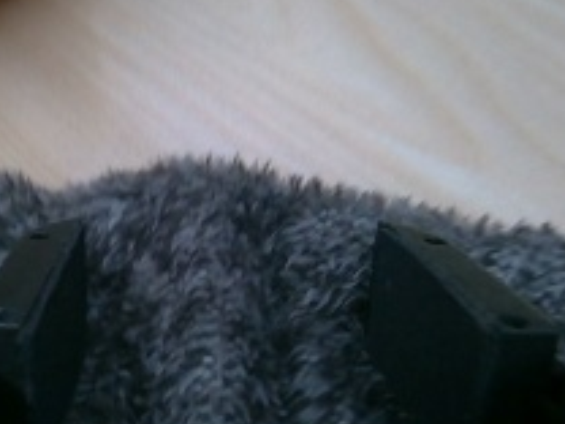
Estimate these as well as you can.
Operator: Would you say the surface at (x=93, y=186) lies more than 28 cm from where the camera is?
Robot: no
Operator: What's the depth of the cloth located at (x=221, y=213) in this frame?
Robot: 10.6 cm
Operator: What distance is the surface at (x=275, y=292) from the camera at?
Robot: 10.5 cm
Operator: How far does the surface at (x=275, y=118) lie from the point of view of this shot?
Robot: 14.9 cm
